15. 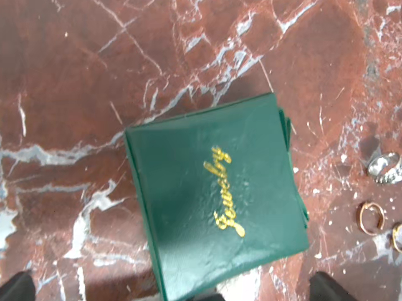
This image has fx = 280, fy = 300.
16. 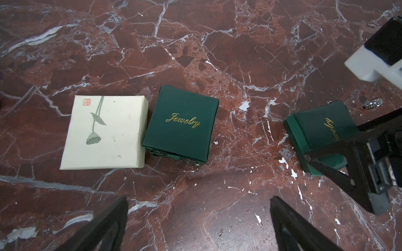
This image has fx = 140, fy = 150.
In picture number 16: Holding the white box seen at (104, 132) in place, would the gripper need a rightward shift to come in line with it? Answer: No
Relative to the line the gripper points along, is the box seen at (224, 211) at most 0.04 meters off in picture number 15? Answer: Yes
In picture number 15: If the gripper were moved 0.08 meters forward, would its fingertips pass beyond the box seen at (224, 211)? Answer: Yes
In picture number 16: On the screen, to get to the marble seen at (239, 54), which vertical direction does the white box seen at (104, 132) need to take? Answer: Up
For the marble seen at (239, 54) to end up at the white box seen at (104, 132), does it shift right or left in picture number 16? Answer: Left
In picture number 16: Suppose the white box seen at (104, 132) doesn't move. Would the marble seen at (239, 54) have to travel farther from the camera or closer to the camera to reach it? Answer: Closer
